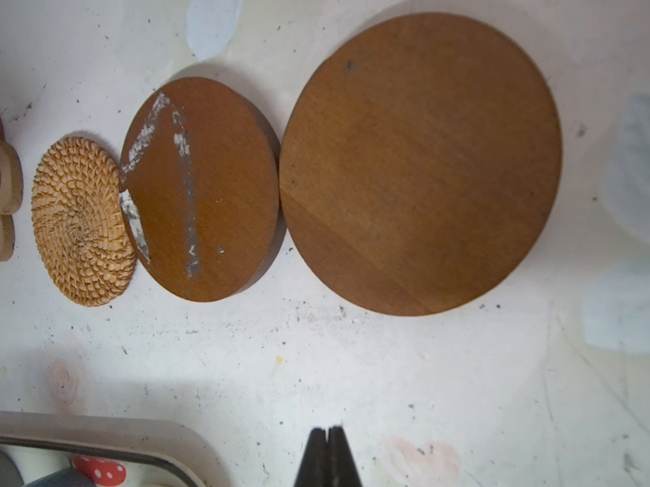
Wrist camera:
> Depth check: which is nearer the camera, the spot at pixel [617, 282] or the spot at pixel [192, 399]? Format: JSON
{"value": "spot at pixel [617, 282]"}
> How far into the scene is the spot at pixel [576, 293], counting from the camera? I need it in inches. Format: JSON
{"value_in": 4.5}
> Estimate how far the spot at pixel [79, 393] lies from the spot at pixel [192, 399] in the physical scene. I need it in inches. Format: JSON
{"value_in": 4.8}
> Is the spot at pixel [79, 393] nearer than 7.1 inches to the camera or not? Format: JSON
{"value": false}
